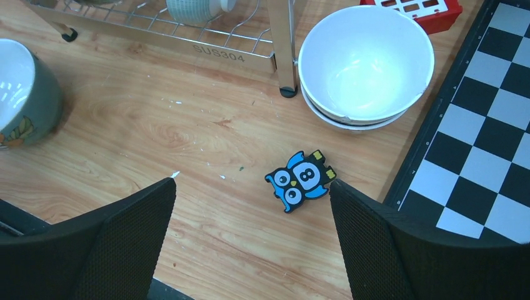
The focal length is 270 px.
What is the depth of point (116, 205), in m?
0.100
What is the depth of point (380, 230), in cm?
8.5
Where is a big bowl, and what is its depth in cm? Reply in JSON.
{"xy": [367, 55], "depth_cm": 28.1}
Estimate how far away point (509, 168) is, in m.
0.261
